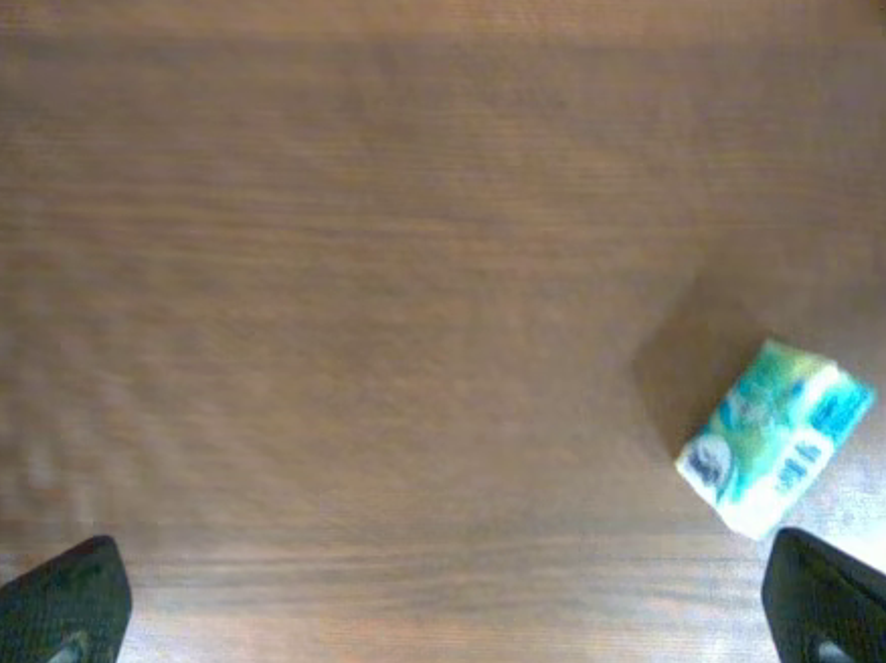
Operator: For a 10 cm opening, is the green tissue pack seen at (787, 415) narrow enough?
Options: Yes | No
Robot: Yes
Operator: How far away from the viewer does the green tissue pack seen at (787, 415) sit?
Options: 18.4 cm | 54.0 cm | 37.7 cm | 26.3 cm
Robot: 26.3 cm
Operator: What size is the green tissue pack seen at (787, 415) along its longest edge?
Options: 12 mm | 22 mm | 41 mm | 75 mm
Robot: 75 mm
